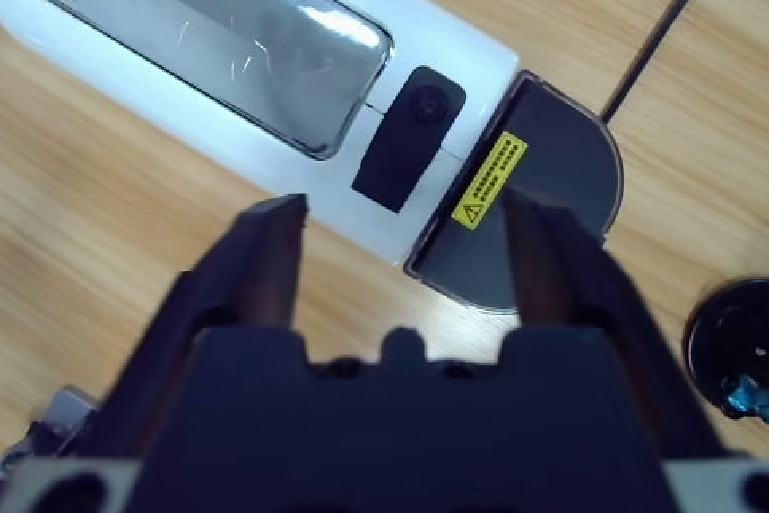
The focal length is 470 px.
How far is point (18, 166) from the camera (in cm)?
39.9
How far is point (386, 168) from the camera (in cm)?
16.2
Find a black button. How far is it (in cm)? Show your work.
Pixel: (414, 129)
Edges: (374, 199), (442, 77)
Span in the image = sqrt((442 - 374)**2 + (199 - 77)**2) = 140 px
True span ~ 4.7 cm
Depth = focal length * true span / span in the image = 470 * 4.7 / 140 = 15.8 cm
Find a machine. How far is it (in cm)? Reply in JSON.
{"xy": [201, 27], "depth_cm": 16.1}
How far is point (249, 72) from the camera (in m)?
0.162
